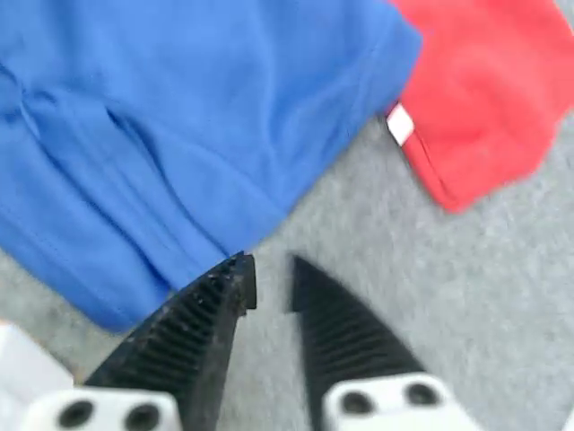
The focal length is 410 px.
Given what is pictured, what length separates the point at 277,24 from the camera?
21.6 centimetres

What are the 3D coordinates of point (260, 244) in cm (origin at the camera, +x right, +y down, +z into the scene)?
(-1.3, 2.0, 23.4)

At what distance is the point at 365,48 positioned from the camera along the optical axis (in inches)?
8.46

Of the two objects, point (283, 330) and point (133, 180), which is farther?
point (283, 330)

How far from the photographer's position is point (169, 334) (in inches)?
3.74

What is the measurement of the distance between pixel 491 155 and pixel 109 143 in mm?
220

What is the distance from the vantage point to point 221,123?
0.213m

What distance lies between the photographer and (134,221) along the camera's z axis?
0.204m

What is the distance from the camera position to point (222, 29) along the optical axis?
0.205 meters

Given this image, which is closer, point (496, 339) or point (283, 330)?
point (283, 330)

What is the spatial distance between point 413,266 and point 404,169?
7.0 cm

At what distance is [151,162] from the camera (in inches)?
7.96

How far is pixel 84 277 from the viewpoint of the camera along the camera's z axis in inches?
7.82

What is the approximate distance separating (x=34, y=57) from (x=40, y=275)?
0.319 ft

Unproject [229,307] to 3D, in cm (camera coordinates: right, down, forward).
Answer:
(-1.4, 2.6, 11.0)

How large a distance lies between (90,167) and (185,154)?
4.4cm

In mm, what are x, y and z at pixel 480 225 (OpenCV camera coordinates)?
(149, 12, 309)

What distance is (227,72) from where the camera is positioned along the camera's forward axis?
0.210 metres

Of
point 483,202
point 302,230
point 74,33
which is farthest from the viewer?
point 483,202

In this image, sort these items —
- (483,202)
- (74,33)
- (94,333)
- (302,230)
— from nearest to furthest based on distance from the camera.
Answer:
(74,33)
(94,333)
(302,230)
(483,202)

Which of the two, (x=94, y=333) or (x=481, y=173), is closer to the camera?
(x=94, y=333)

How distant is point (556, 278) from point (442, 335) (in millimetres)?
134

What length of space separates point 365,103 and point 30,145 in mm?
168
